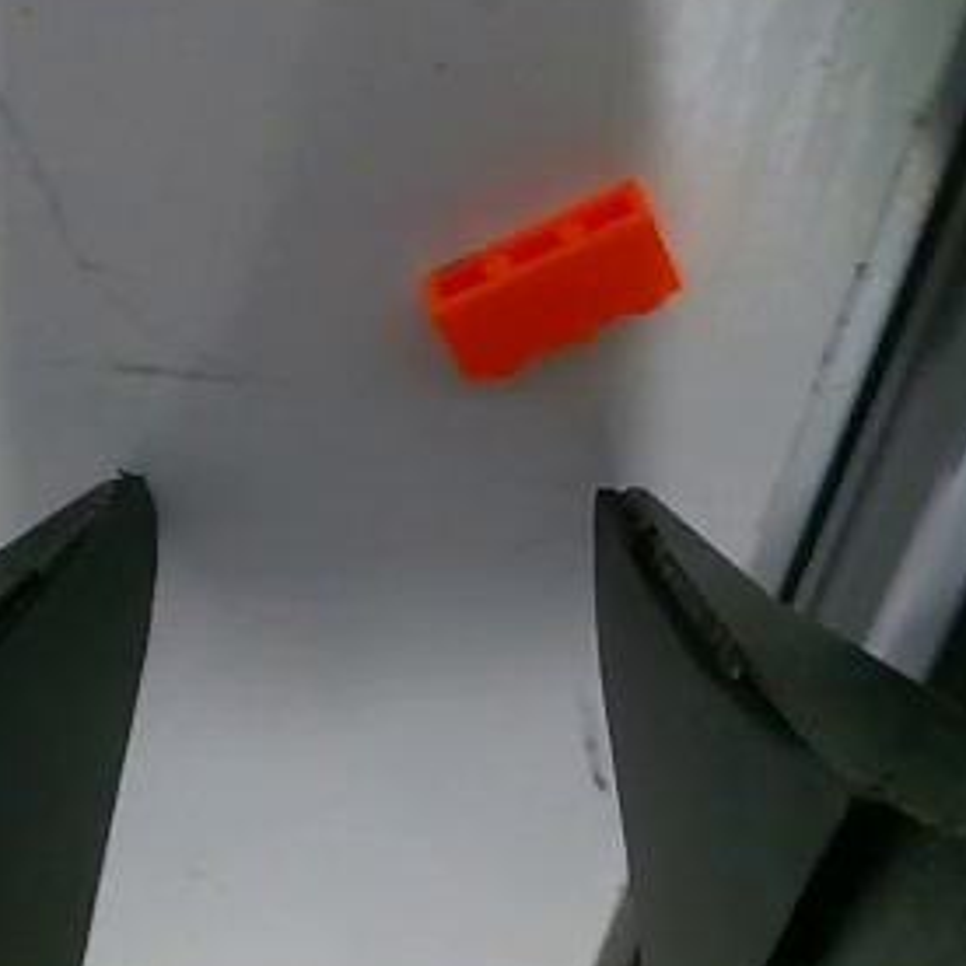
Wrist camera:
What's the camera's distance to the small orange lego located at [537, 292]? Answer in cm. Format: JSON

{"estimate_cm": 13.7}

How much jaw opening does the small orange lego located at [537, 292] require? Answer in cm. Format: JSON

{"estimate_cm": 1.3}

